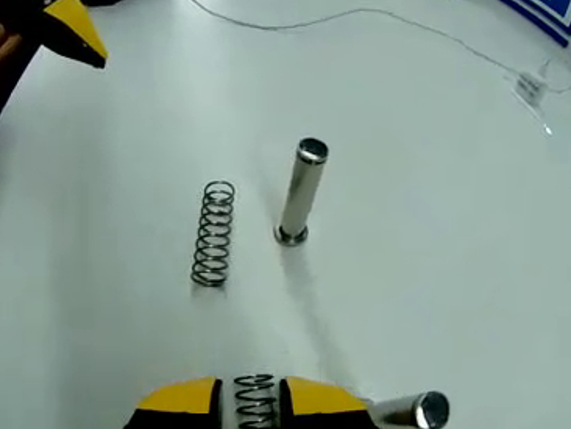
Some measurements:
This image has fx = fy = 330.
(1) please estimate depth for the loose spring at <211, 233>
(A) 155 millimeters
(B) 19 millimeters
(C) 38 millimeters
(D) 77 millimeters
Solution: A
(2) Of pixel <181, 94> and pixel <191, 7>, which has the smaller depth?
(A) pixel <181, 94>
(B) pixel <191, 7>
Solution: A
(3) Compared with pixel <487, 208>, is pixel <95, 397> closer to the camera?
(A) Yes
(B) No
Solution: A
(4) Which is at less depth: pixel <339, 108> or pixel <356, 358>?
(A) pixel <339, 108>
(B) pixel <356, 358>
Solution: B
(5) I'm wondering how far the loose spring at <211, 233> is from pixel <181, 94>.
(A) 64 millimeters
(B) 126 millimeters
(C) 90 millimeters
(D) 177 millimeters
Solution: B
